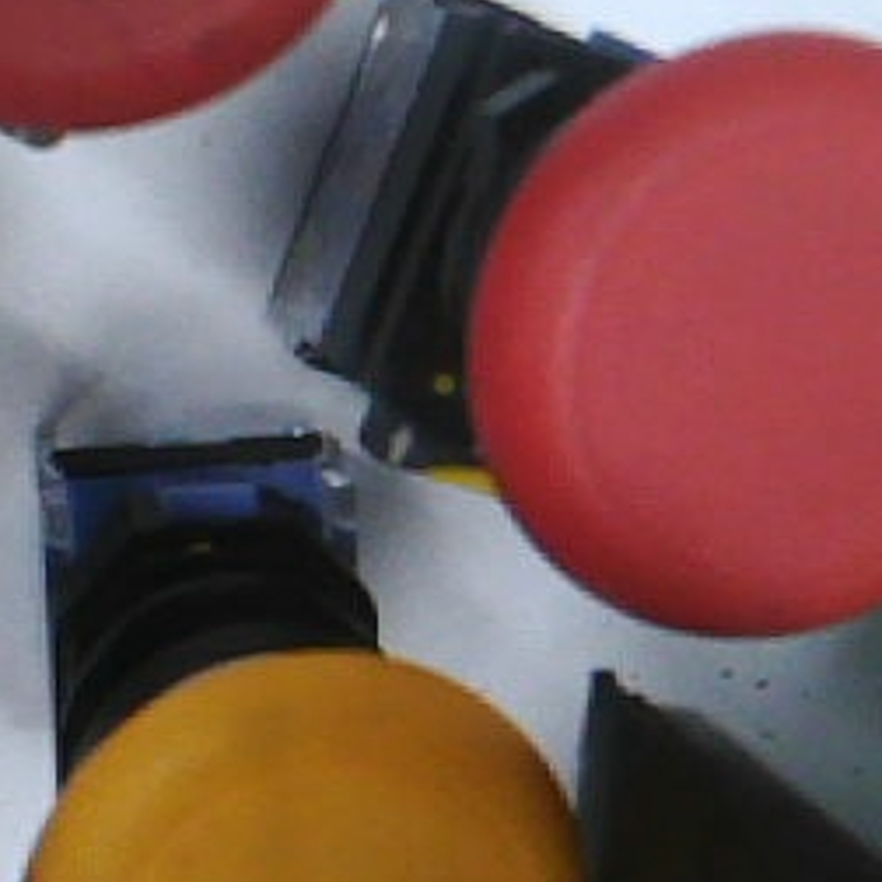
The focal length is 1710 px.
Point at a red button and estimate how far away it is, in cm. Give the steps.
Pixel: (768, 334)
Edges: (768, 36), (768, 631)
Size in the image = 631 − 36 = 595 px
Actual size ≈ 3.7 cm
Distance = focal length × actual size ÷ size in the image = 1710 × 3.7 ÷ 595 = 10.6 cm
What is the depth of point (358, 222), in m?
0.153
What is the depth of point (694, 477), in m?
0.106
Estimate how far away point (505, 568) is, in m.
0.189
